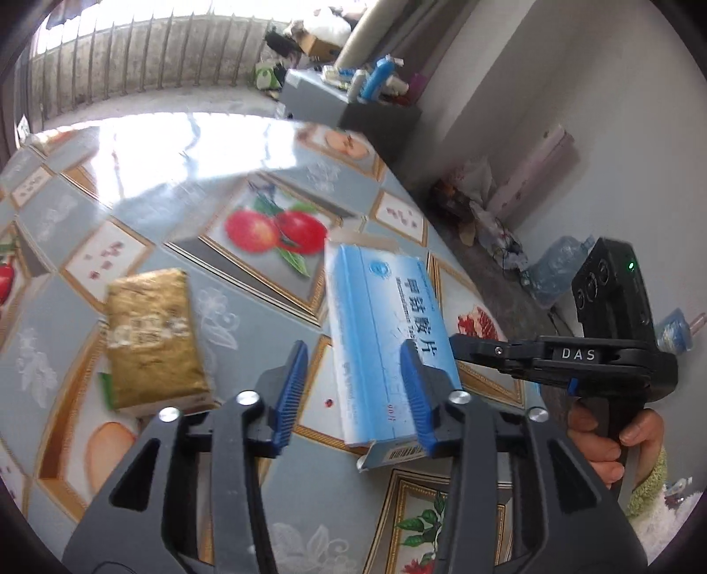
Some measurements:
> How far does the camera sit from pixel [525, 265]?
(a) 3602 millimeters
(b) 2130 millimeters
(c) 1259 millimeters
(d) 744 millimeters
c
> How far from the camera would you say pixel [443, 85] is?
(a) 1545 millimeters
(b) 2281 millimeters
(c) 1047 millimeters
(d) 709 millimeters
c
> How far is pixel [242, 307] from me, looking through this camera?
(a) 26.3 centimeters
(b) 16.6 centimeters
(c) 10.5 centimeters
b
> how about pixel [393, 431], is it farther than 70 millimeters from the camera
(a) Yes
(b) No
a
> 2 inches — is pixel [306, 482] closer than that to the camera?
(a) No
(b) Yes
a
